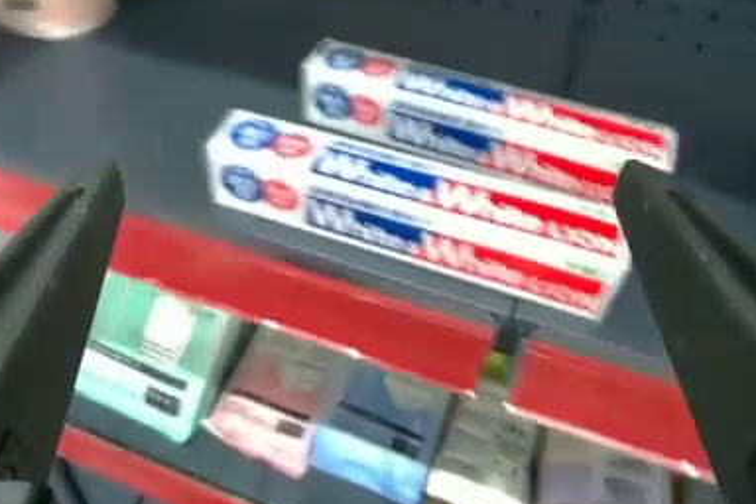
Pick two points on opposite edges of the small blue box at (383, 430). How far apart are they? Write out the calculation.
Actual size ≈ 10.8 cm
Endpoints: (334, 410), (434, 452)
Size in pixels = √((434 − 334)² + (452 − 410)²) = 108 px
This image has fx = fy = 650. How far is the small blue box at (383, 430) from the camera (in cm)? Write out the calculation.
Depth = focal length × actual size ÷ size in pixels = 650 × 10.8 ÷ 108 = 65.0 cm
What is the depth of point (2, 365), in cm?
8.1
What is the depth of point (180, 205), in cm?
37.5
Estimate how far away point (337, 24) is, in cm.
52.1
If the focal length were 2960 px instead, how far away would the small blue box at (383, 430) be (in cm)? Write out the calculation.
Depth = focal length × actual size ÷ size in pixels = 2960 × 10.8 ÷ 108 = 296.0 cm
